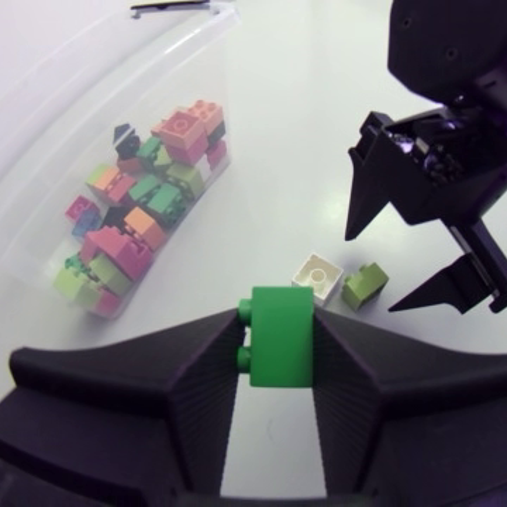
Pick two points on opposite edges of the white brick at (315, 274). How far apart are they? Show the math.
Physical span ≈ 3.5 cm
Edges: (302, 265), (336, 291)
Apparent span = √((336 - 302)² + (291 - 265)²) = 43 px
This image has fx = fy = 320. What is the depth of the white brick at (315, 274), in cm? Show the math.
Depth = focal length × physical span / apparent span = 320 × 3.5 / 43 = 26.0 cm
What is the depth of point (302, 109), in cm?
41.0
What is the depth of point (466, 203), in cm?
15.8
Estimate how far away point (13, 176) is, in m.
0.24
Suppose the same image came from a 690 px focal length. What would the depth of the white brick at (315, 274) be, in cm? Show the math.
Depth = focal length × physical span / apparent span = 690 × 3.5 / 43 = 56.2 cm
